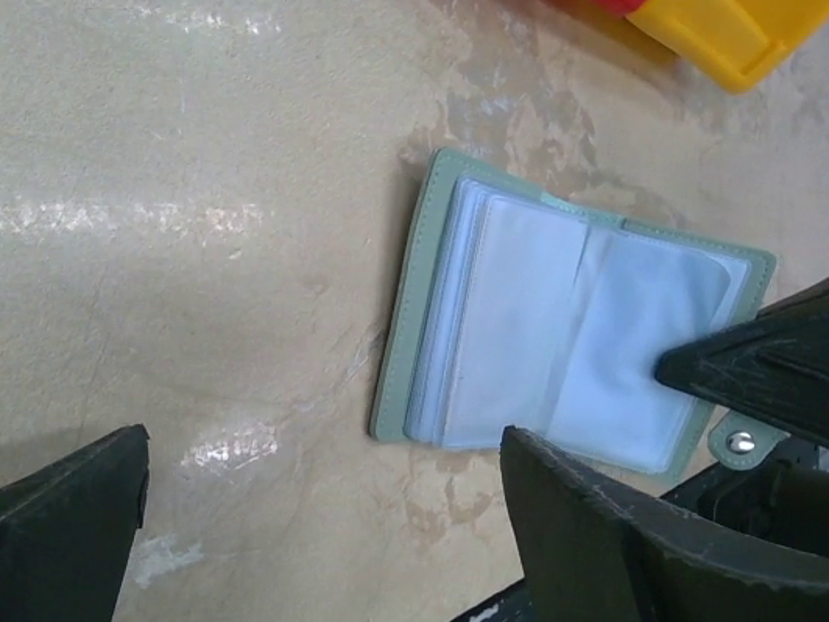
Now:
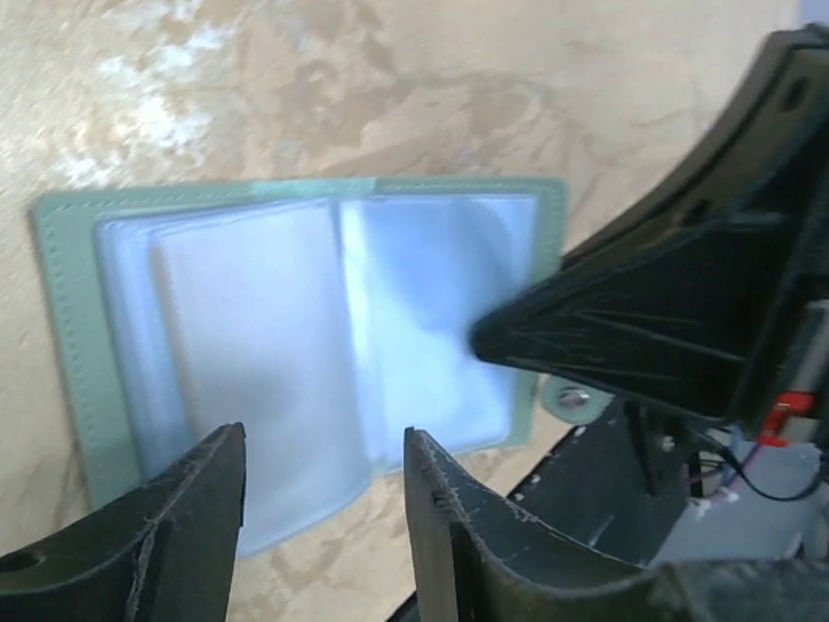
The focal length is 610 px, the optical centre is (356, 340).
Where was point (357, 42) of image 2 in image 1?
[578, 138]
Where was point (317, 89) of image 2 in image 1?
[551, 158]
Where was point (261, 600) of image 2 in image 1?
[431, 516]
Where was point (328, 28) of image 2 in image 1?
[565, 122]
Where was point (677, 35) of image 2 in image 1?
[773, 215]
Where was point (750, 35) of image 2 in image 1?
[825, 236]
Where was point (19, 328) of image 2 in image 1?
[366, 234]
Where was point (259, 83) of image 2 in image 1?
[521, 141]
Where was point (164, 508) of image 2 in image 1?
on the gripper
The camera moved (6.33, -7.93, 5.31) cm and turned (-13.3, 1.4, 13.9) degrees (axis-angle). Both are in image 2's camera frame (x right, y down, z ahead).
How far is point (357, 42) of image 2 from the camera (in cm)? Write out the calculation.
Match in image 1: (578, 138)
Lens distortion: small
Corrected for the turn = (578, 138) rotated by (13.3, -1.4, -13.9) degrees = (508, -86)
Parallax in x = 508 - 357 = 151 px
Pixels from centre = 508 - 356 = 152 px
Depth = (focal length * move right - pixels from centre * move ahead) / parallax = (610 * 6.33 - 152 * 5.31) / 151 = (3861.3 - 807.12) / 151 = 3054.18 / 151 = 20.2 cm
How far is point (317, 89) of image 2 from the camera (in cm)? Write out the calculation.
Match in image 1: (551, 158)
Lens distortion: small
Corrected for the turn = (551, 158) rotated by (13.3, -1.4, -13.9) degrees = (483, -54)
Parallax in x = 483 - 317 = 166 px
Pixels from centre = 483 - 356 = 127 px
Depth = (focal length * move right - pixels from centre * move ahead) / parallax = (610 * 6.33 - 127 * 5.31) / 166 = (3861.3 - 674.37) / 166 = 3186.93 / 166 = 19.2 cm
